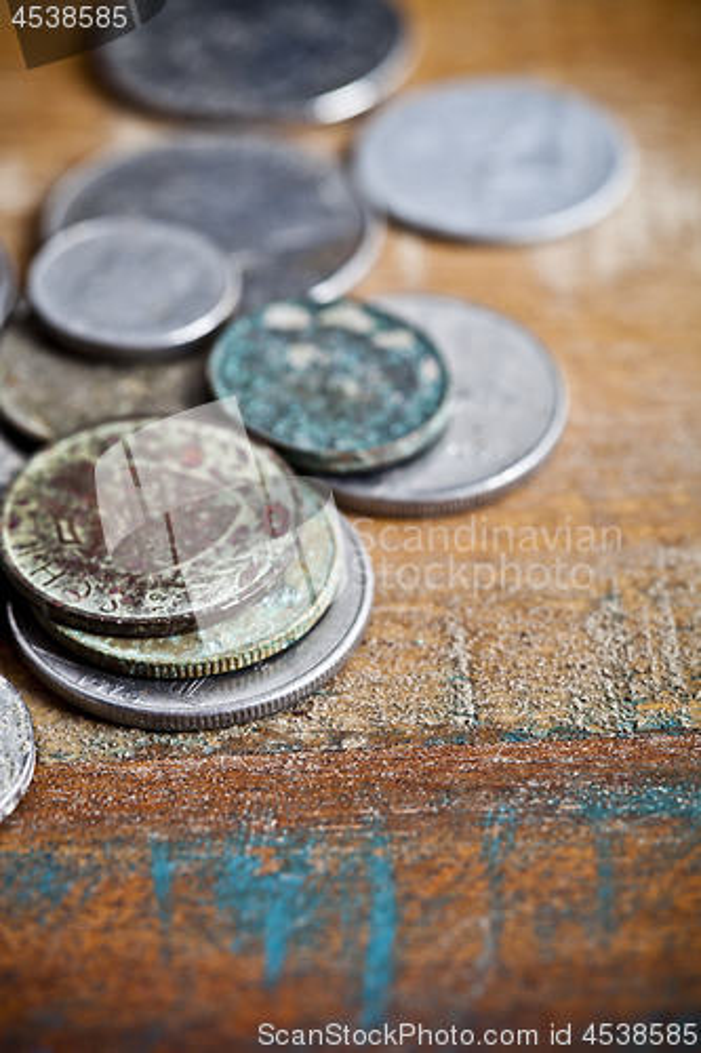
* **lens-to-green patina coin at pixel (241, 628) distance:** 12.6 cm
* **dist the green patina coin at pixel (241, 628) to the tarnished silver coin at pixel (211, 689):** 0.5 cm
